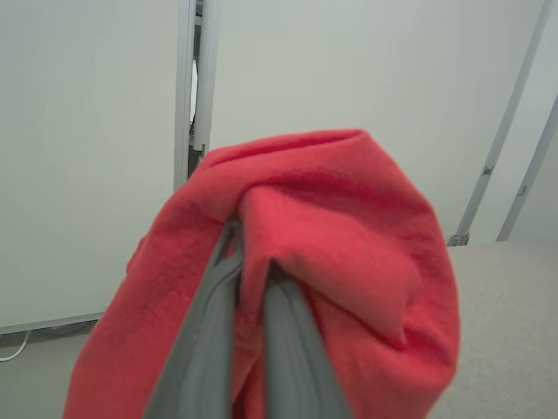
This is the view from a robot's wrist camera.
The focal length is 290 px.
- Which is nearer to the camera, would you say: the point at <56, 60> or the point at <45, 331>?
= point at <56, 60>
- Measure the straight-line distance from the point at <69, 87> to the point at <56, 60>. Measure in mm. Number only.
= 46
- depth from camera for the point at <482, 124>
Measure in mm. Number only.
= 1017
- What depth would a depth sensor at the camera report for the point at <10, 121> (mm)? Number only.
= 442
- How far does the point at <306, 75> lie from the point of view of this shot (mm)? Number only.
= 661
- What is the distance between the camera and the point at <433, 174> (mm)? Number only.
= 1006
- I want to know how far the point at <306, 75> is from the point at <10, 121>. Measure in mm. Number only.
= 596
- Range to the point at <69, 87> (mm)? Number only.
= 466
